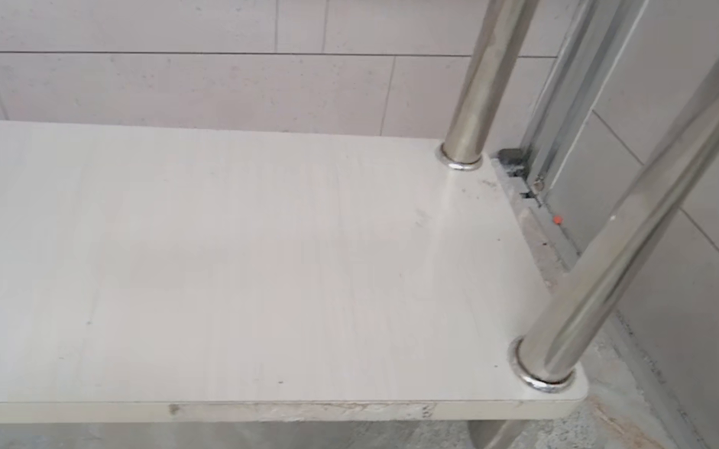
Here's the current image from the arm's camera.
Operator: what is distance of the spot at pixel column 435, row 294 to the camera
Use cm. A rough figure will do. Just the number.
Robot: 27
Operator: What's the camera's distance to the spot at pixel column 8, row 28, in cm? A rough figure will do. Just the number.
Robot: 37
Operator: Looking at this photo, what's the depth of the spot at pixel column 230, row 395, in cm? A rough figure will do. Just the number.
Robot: 21
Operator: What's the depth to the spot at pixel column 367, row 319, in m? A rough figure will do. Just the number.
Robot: 0.25
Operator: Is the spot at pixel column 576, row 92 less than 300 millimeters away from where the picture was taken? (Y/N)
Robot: N
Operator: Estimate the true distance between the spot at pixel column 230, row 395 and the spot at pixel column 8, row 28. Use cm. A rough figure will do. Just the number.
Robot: 32
